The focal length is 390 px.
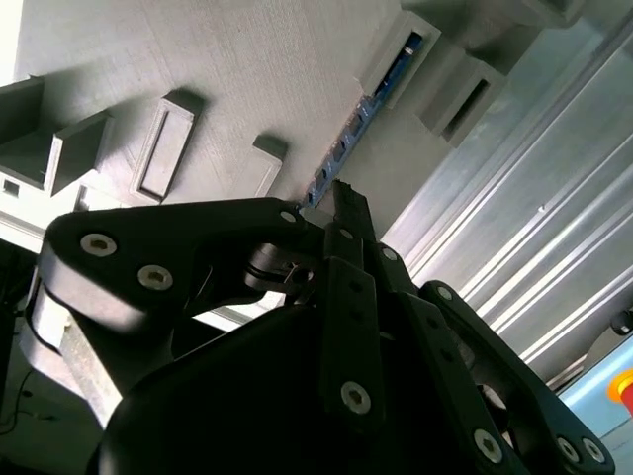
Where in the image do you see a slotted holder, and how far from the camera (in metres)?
[400, 54], 0.159 metres

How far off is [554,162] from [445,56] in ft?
0.286

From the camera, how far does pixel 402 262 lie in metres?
0.131

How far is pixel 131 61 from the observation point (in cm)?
18.4

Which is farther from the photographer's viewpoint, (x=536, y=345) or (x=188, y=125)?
(x=536, y=345)

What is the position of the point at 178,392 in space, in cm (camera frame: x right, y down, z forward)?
(-2.1, 2.4, 6.0)

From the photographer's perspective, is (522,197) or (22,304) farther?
(22,304)

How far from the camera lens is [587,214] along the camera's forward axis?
0.739 feet

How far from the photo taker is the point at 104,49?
7.15 inches

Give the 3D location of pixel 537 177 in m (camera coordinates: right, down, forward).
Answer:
(0.123, -0.031, 0.214)

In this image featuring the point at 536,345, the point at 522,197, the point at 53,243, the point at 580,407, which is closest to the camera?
the point at 53,243

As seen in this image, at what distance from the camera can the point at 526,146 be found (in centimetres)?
20.5

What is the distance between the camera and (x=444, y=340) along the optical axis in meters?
0.092

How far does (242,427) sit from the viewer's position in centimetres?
6.0

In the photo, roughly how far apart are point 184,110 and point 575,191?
21.3 cm

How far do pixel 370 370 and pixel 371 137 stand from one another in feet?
0.485

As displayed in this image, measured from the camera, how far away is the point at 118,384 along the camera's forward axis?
65 millimetres

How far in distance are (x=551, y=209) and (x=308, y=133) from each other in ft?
0.481
